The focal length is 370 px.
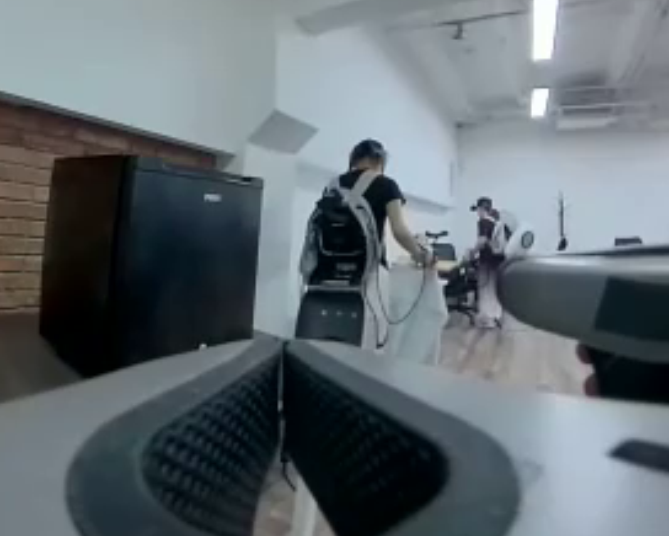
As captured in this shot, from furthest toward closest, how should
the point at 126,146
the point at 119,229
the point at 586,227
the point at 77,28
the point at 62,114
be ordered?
1. the point at 586,227
2. the point at 126,146
3. the point at 62,114
4. the point at 77,28
5. the point at 119,229

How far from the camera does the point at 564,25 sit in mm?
2980

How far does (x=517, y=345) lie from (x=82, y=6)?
14.341 feet

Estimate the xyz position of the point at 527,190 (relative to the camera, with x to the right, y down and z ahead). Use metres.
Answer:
(3.048, -1.071, 5.544)

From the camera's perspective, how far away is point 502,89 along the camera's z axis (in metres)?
4.602

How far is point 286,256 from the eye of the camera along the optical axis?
2018 millimetres

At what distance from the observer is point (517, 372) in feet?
10.260

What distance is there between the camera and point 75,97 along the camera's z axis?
93.3cm

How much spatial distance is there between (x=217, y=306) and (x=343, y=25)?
158.2cm

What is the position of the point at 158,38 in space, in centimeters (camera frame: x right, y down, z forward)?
(-68.5, -87.2, 114.9)

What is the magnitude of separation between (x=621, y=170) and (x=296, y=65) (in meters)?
5.621

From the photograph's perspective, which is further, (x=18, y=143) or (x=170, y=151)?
(x=170, y=151)

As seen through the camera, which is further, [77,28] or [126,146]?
[126,146]

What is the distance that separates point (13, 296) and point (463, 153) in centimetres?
613.2

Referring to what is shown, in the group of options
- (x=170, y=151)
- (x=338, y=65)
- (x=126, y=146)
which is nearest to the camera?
(x=126, y=146)

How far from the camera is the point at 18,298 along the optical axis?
102.1cm

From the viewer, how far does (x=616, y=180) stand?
4981mm

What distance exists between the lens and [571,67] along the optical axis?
3893 mm

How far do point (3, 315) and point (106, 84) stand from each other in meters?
0.856

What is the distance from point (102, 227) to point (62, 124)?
2.430ft

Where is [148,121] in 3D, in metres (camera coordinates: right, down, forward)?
(-0.700, -0.525, 1.207)

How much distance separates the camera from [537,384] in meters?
2.859
